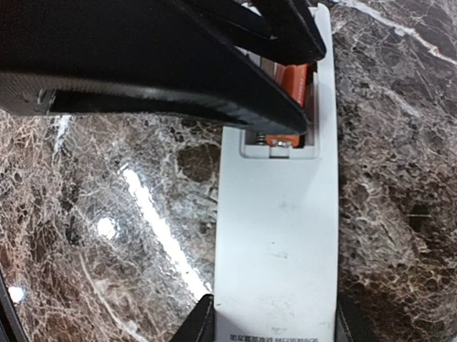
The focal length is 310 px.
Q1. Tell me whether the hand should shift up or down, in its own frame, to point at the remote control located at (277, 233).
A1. For pointing at the remote control located at (277, 233), the required vertical shift in the end effector's frame is up.

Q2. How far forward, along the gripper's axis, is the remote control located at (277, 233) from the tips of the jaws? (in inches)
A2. The along-axis distance from the fingertips to the remote control located at (277, 233) works out to 0.2 inches.

